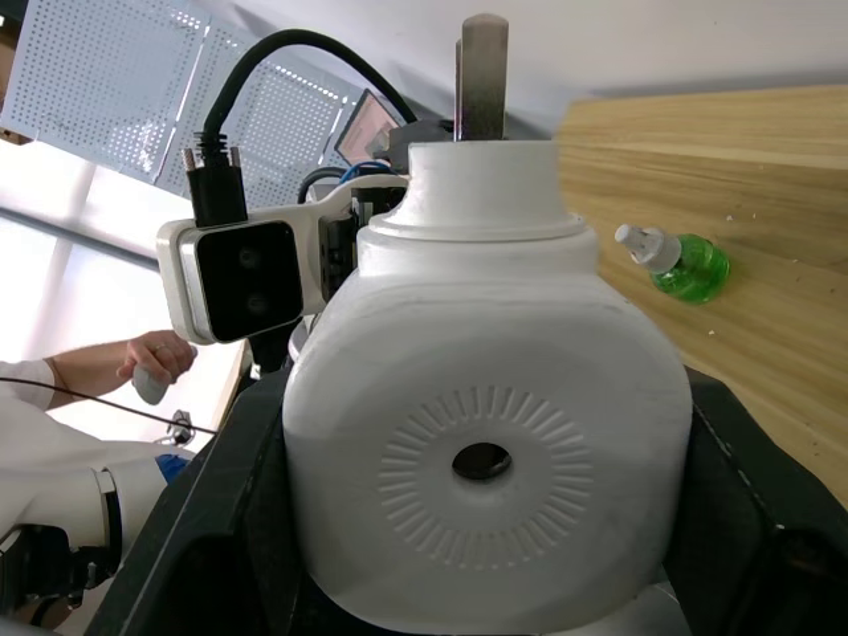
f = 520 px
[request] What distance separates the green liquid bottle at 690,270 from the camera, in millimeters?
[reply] 343mm
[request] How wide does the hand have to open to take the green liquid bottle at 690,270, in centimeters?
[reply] 4.0cm
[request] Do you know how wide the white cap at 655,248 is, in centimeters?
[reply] 2.4cm
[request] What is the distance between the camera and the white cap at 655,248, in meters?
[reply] 0.335m
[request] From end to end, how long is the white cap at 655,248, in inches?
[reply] 1.8in
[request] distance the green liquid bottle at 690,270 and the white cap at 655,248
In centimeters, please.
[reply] 3.2cm
